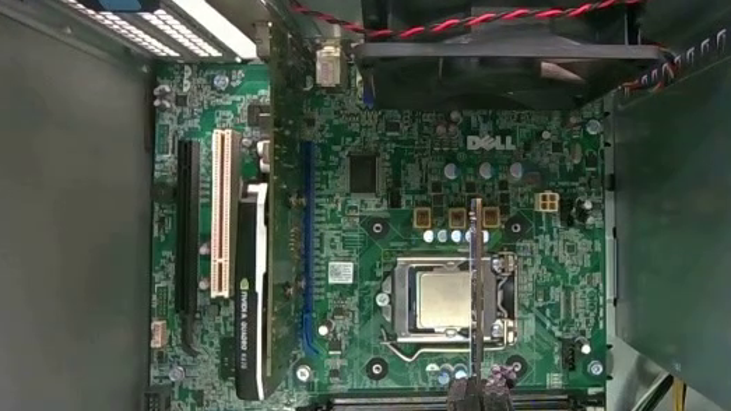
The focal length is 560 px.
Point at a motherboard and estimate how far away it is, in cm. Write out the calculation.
Pixel: (313, 210)
Endpoints: (153, 273), (605, 267)
Apparent size = √((605 - 153)² + (273 - 267)²) = 452 px
Real size ≈ 24.3 cm
Depth = focal length × real size / apparent size = 560 × 24.3 / 452 = 30.1 cm
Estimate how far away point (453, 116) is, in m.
0.296
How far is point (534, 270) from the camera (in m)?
0.304
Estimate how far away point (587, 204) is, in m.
0.302
